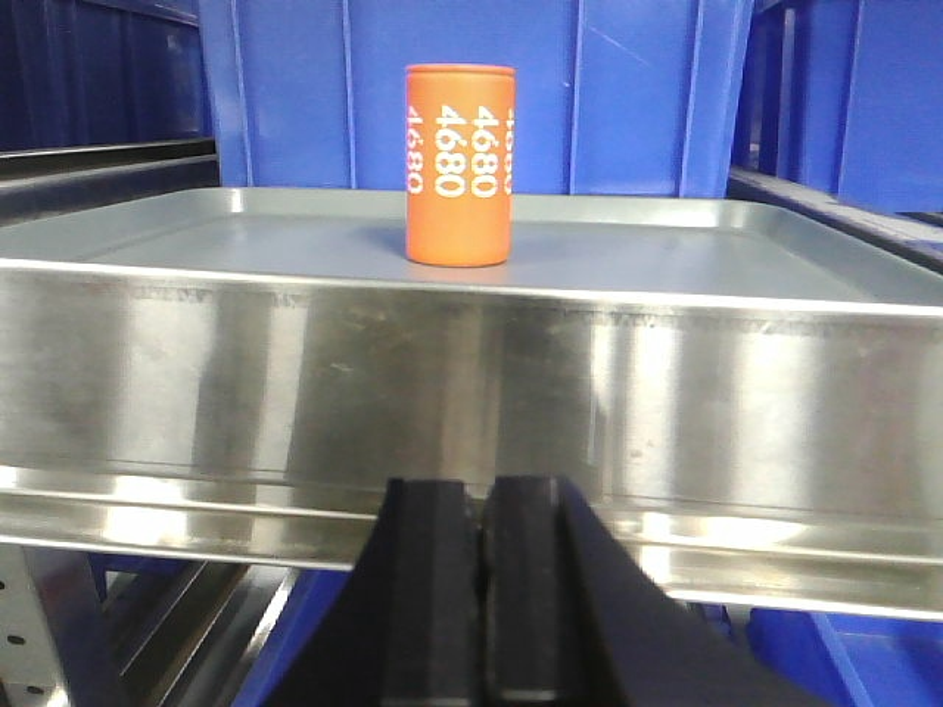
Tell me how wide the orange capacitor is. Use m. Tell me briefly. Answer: roughly 0.044 meters
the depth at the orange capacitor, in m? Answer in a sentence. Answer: It's 0.290 meters away.
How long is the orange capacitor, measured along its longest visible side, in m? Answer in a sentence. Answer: It comes to about 0.081 meters.
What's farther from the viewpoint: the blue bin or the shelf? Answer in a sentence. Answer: The blue bin is more distant.
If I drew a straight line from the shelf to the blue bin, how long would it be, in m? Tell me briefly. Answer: Just about 0.280 meters.
